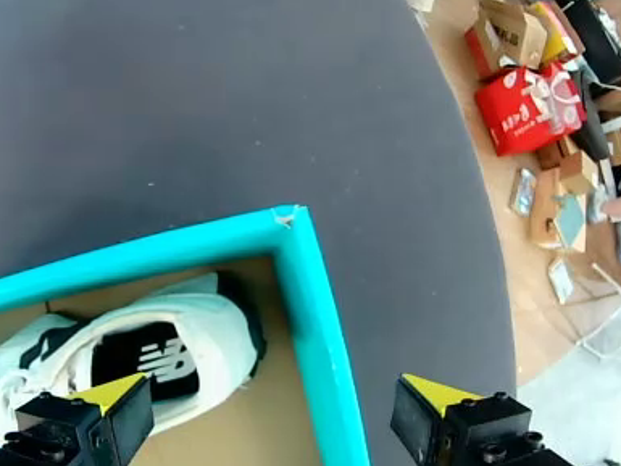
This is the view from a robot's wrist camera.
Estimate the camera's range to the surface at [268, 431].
Depth: 262 mm.
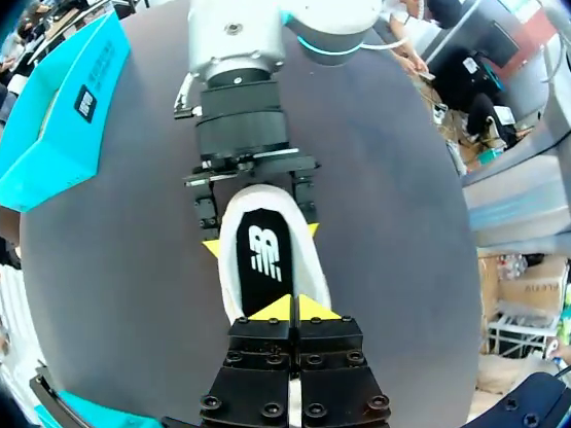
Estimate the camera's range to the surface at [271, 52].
Depth: 150 mm.
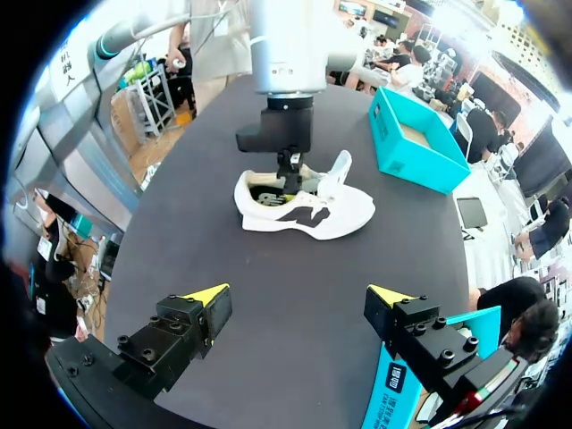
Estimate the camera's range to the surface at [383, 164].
Depth: 482 mm.
